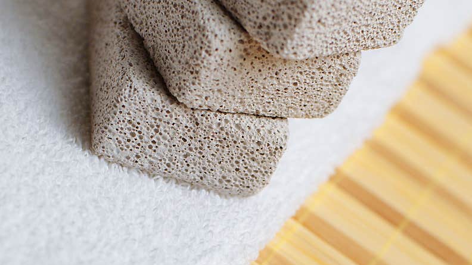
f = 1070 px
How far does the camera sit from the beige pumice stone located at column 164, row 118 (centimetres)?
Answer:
26.6
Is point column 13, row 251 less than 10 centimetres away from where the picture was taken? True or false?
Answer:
False
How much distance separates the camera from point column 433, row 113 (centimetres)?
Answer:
35.8
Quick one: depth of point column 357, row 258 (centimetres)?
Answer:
30.1
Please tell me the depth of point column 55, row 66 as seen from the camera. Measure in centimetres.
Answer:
29.0
